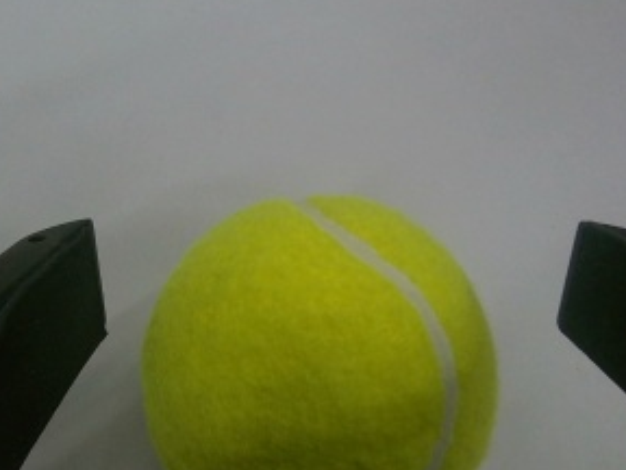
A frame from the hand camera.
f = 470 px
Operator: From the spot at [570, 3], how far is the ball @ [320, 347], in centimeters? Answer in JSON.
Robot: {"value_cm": 26.4}
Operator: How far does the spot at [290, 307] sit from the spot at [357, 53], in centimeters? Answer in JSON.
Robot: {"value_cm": 15.1}
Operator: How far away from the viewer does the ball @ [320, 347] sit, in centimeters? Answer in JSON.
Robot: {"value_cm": 6.7}
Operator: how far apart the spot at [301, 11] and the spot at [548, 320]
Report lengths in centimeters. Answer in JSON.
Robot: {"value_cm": 15.0}
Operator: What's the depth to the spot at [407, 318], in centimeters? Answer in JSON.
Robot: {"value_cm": 7.2}
